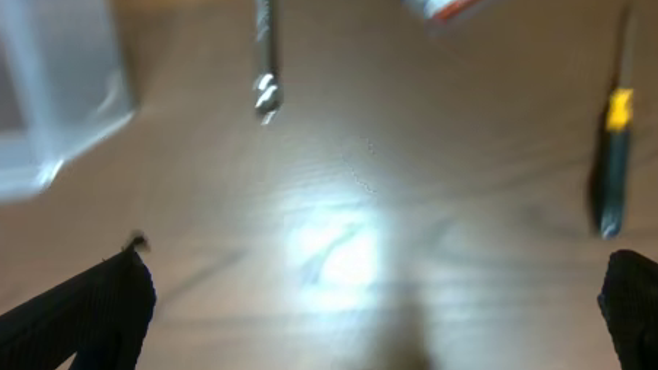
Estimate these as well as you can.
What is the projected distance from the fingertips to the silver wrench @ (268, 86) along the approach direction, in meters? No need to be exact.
0.23 m
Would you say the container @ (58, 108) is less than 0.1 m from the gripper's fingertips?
no
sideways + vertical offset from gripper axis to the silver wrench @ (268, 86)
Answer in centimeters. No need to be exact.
left 7 cm, then down 5 cm
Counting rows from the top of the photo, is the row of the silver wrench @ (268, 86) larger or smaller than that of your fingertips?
smaller
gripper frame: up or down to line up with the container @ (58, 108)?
down
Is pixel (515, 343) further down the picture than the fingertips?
yes
